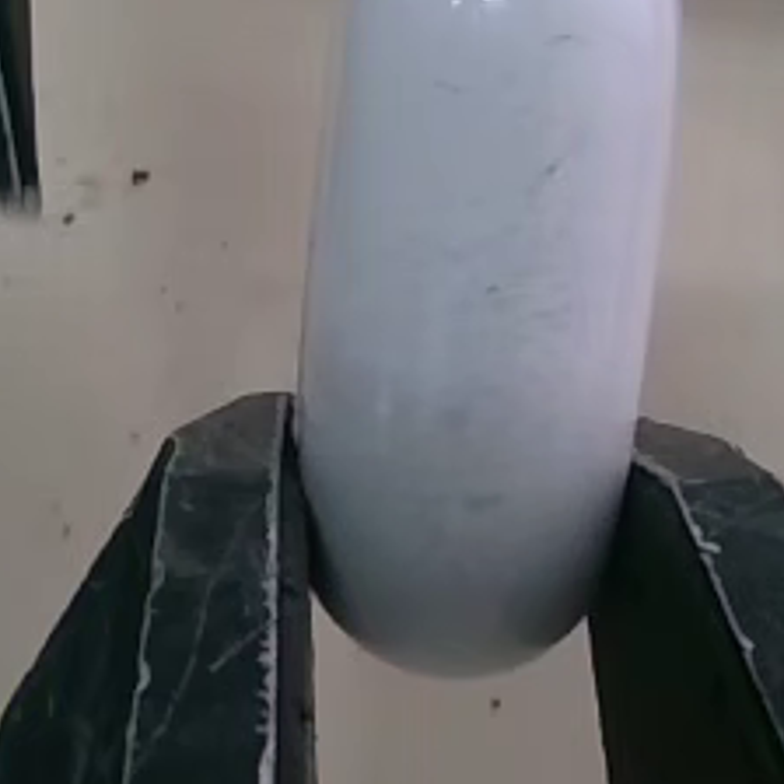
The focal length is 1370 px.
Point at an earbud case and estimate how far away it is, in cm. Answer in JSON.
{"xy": [488, 225], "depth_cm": 7.7}
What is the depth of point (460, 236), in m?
0.08
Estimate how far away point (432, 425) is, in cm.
7.9
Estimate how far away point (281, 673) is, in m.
0.07
